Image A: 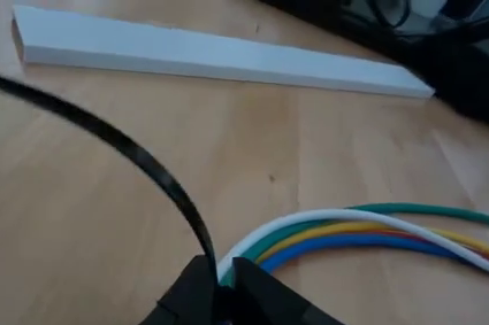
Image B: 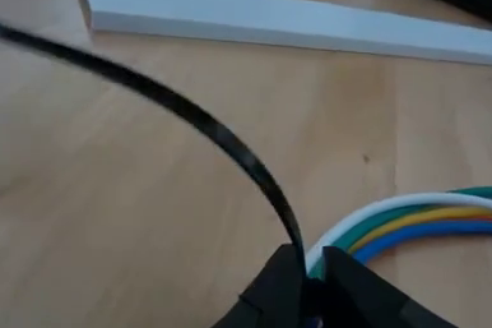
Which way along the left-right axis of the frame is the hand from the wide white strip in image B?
Right
